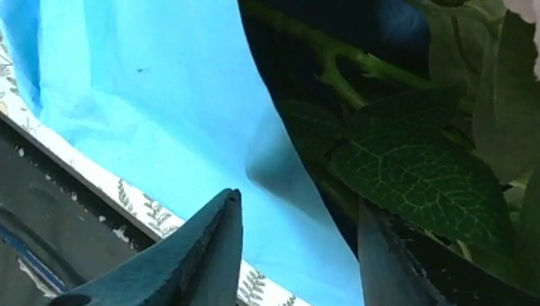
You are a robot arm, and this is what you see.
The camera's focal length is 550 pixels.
Checking: how far is the spot at (452, 57) from my camera right now? I need it in cm. Digits only.
=> 14.3
is the spot at (141, 301) behind the spot at (96, 172) depth-wise
Reply YES or NO.
=> NO
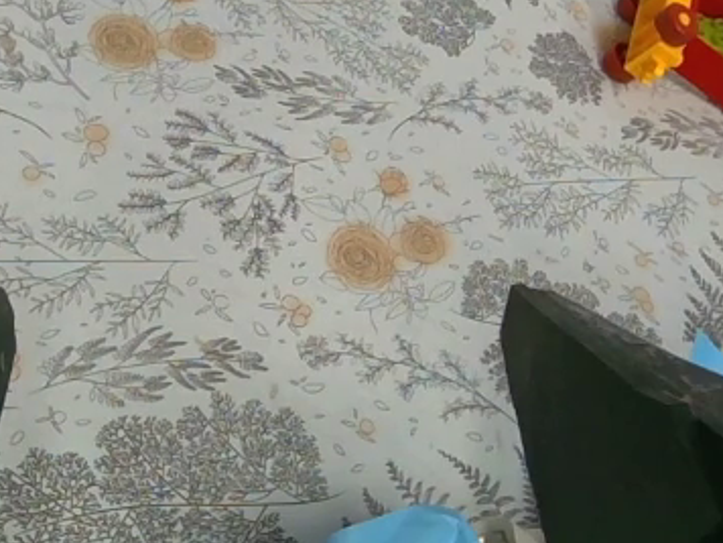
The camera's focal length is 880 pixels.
Checking: how far is the spot at (15, 434) from my camera right now? I need it in cm. Digits only.
=> 37.4
is the spot at (360, 236) behind the spot at (541, 76) depth-wise
Reply YES or NO.
=> NO
